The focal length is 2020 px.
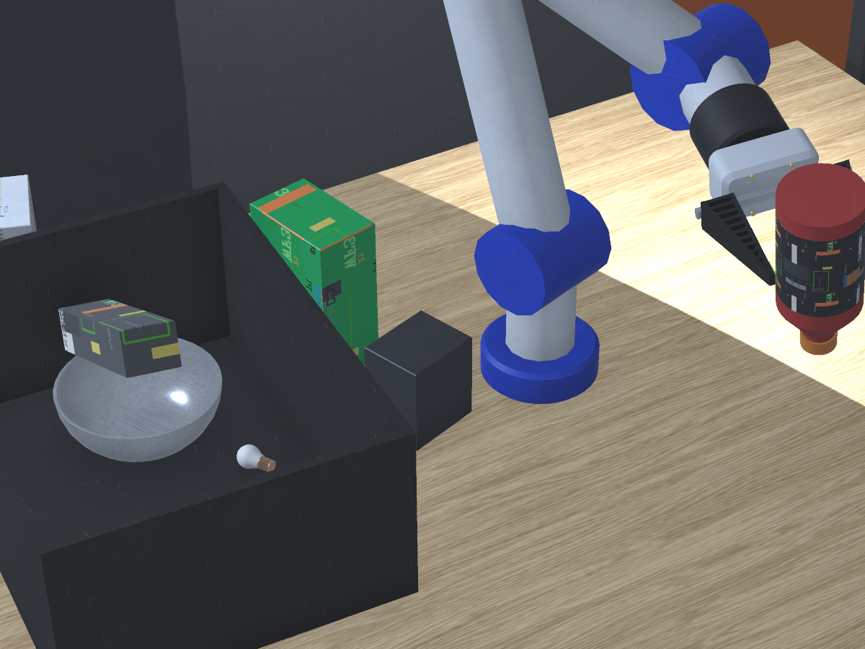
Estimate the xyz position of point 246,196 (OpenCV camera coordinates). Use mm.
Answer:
(-224, -154, 2430)

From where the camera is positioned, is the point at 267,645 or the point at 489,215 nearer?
the point at 267,645

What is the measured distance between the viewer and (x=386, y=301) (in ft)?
6.489

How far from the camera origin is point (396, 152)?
251.4 centimetres

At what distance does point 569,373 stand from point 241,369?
0.309m

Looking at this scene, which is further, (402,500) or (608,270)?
(608,270)

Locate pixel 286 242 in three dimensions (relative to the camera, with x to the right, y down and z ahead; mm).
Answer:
(-132, -74, 1819)

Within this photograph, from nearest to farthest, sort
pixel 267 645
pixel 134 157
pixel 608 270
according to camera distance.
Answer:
1. pixel 267 645
2. pixel 608 270
3. pixel 134 157

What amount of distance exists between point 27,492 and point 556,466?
18.21 inches

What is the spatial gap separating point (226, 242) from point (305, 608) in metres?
0.400

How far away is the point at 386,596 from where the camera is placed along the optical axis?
164.0cm

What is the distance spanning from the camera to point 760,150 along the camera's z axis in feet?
5.382

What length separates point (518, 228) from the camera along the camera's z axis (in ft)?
5.795

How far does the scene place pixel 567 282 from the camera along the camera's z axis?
1.782 meters

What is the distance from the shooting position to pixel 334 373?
1.667 metres

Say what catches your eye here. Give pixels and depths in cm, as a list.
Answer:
- bulb (254, 458): 176.0 cm

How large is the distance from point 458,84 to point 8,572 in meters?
1.076

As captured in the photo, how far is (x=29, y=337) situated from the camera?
182.5 cm
